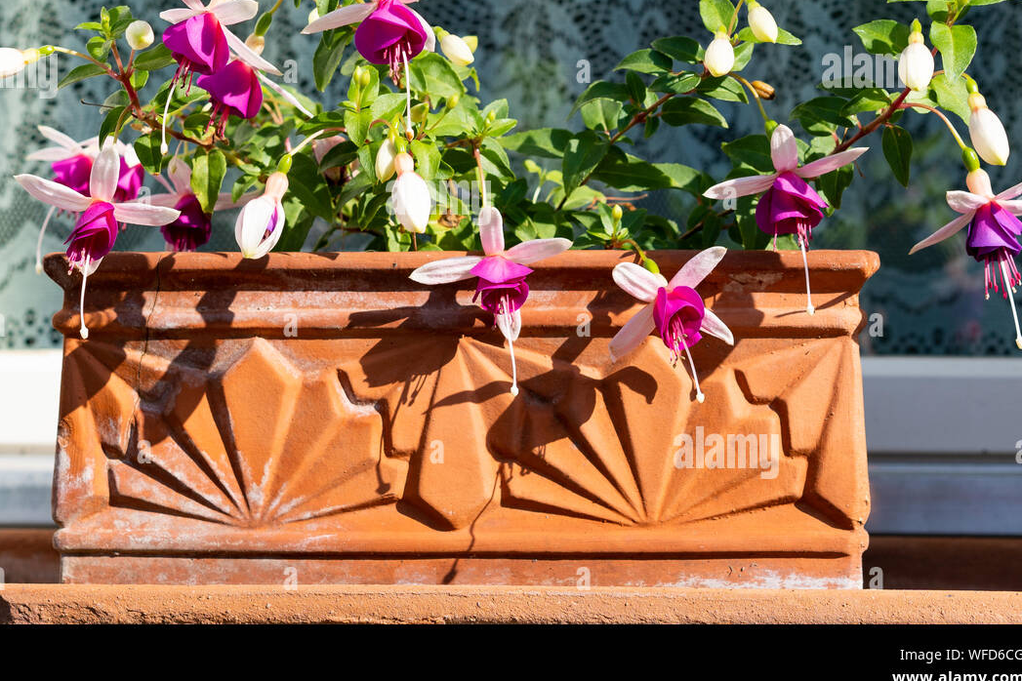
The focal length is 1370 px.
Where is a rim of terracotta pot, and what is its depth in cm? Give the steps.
Location: (430, 306)
Edge pixels: (69, 294), (856, 294)
Size in pixels = 856 − 69 = 787 px
Physical size ≈ 30.6 cm
Distance = focal length × physical size / size in pixels = 1370 × 30.6 / 787 = 53.3 cm
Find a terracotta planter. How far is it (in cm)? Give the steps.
Location: (439, 428)
Edge pixels: (65, 422), (858, 435)
Size in pixels = √((858 − 65)² + (435 − 422)²) = 793 px
Physical size ≈ 30.6 cm
Distance = focal length × physical size / size in pixels = 1370 × 30.6 / 793 = 52.9 cm
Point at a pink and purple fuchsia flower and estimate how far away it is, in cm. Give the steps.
Location: (95, 213)
Edge pixels: (84, 337), (109, 140)
Size in pixels = √((109 − 84)² + (337 − 140)²) = 199 px
Physical size ≈ 7.4 cm
Distance = focal length × physical size / size in pixels = 1370 × 7.4 / 199 = 50.9 cm
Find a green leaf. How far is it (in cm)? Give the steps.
Location: (648, 175)
Edge pixels: (597, 168), (710, 182)
Size in pixels = √((710 − 597)² + (182 − 168)²) = 114 px
Physical size ≈ 4.9 cm
Distance = focal length × physical size / size in pixels = 1370 × 4.9 / 114 = 58.9 cm
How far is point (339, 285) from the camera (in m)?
0.532
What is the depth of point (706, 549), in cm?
51.8
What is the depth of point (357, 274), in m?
0.531
